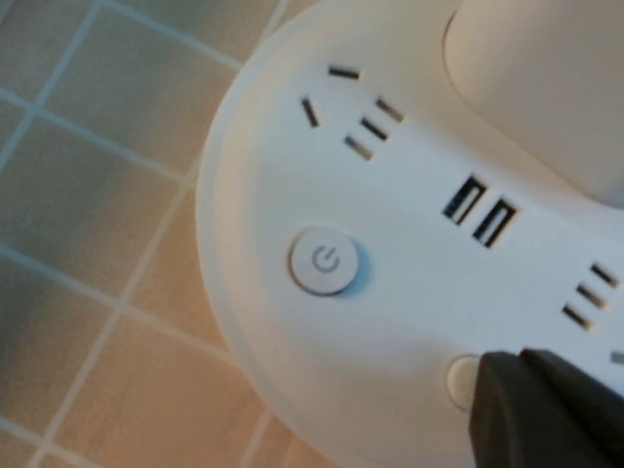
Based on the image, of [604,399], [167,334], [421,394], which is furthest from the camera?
[167,334]

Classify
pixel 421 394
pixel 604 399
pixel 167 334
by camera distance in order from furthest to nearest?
pixel 167 334 > pixel 421 394 > pixel 604 399

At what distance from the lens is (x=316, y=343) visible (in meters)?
0.129

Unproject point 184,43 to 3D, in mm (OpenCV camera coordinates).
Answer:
(-36, -54, 168)

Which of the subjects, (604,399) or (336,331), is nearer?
(604,399)

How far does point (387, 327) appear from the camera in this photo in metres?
0.131

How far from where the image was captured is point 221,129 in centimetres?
13.9

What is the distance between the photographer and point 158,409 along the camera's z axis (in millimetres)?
148

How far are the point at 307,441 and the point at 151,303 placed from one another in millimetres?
55

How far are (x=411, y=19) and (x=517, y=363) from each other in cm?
8.6

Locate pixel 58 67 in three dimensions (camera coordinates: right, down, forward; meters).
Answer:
(-0.070, -0.046, 0.162)

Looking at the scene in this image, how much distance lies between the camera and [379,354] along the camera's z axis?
0.425ft

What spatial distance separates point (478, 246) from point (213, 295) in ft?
0.202

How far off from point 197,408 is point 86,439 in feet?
0.092

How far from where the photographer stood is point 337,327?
0.425 feet

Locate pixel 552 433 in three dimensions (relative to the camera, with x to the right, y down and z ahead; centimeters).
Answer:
(3.6, 3.0, 8.9)

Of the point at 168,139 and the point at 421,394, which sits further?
the point at 168,139

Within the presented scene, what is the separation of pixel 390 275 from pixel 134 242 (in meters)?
0.069

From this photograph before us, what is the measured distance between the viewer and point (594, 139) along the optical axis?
126 mm

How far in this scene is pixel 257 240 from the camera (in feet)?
0.434

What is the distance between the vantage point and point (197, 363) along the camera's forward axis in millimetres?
151

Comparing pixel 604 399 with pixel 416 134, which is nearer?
pixel 604 399
